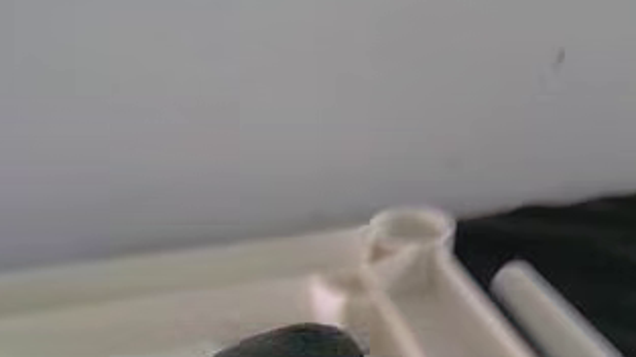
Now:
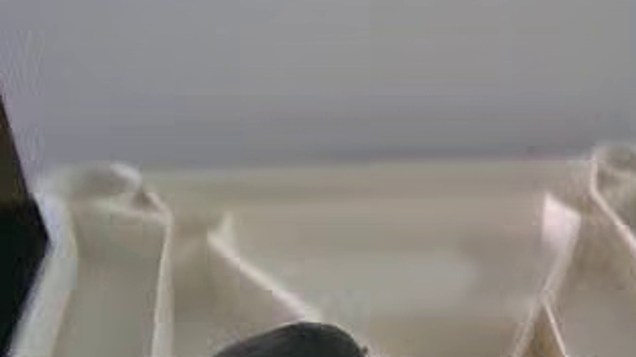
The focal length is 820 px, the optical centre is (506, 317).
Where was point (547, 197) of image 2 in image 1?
[314, 281]
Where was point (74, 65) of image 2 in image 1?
out of view
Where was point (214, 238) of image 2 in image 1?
out of view
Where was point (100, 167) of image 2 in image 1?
out of view
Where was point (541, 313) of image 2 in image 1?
out of view
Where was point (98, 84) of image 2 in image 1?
out of view
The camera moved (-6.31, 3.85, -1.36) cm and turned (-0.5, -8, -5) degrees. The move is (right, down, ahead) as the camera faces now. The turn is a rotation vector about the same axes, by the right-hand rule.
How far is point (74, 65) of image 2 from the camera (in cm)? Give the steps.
Same point in image 1: out of view, so can't triangulate
Depth by eye ≈ 41.7 cm
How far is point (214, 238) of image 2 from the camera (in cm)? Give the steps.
Same point in image 1: out of view, so can't triangulate
Depth by eye ≈ 40.1 cm
